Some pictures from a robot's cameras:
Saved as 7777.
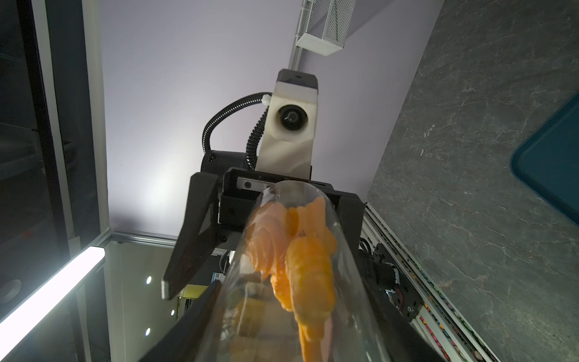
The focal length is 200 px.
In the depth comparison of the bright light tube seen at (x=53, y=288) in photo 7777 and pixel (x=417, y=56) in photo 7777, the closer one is the bright light tube seen at (x=53, y=288) in photo 7777.
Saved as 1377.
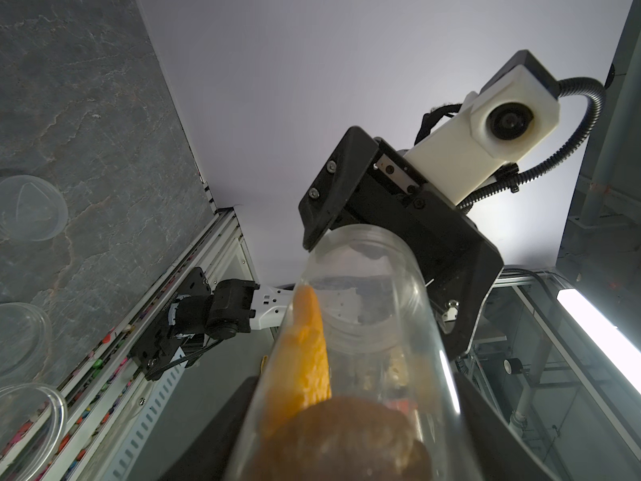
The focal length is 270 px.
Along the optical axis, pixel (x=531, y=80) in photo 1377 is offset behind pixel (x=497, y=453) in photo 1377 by 5 centimeters.
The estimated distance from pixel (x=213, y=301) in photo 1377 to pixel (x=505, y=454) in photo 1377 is 47 centimeters.
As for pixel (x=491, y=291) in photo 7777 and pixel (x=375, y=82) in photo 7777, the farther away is pixel (x=375, y=82) in photo 7777.
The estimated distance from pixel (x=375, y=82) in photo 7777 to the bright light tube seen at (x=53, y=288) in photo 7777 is 102 centimeters.
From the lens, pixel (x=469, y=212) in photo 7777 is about 40 centimeters away.
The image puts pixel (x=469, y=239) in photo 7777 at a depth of 39 centimeters.
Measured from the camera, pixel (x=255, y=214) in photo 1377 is 75 centimeters away.
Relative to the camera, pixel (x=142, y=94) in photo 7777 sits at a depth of 61 centimeters.
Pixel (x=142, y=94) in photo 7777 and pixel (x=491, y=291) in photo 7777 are 93 centimeters apart.
